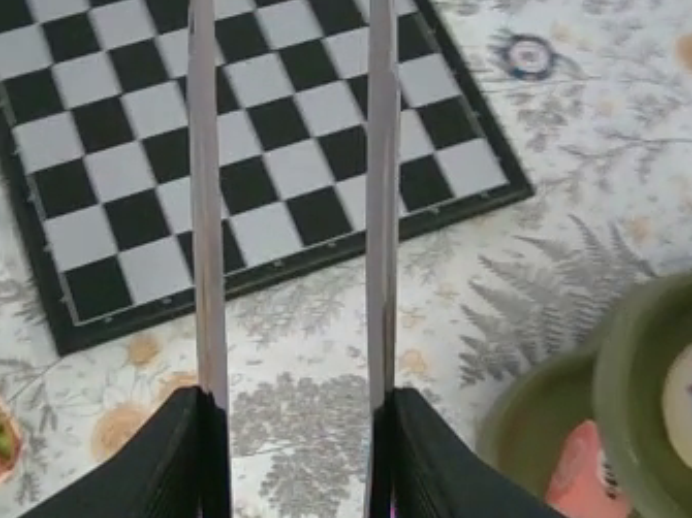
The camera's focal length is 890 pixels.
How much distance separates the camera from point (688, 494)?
Point (688, 494) sits about 39.3 cm away.
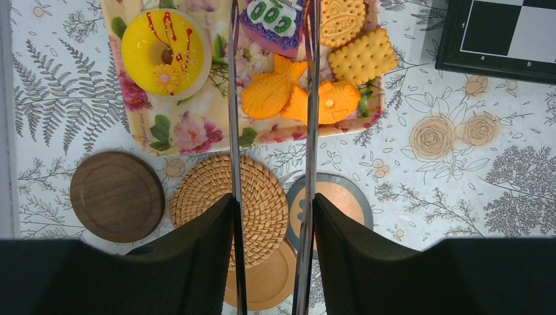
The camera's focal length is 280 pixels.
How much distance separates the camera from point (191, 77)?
Point (191, 77) sits about 21.3 cm away.
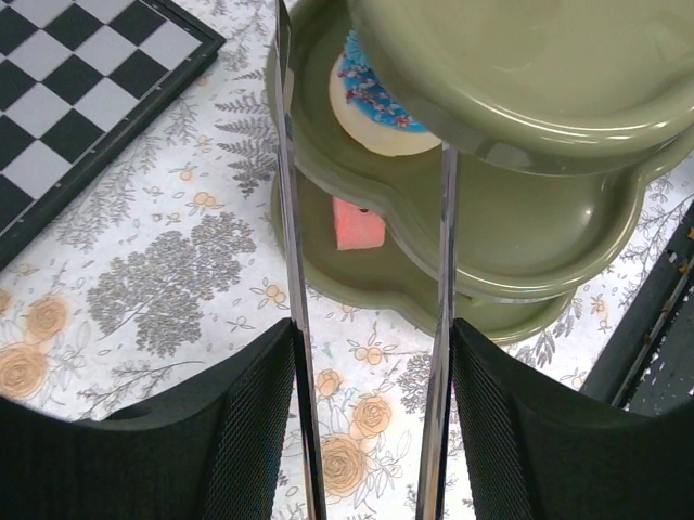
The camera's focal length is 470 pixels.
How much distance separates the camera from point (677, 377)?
Point (677, 377) sits about 33.9 cm away.
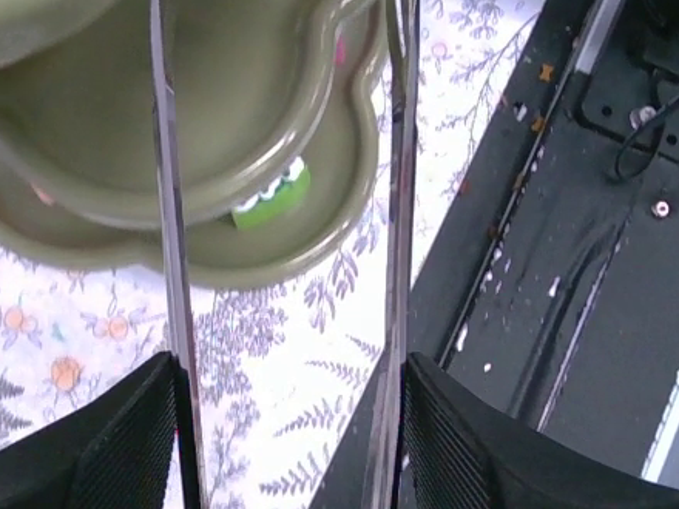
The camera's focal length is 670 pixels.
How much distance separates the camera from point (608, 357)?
Point (608, 357) sits about 37.6 cm away.
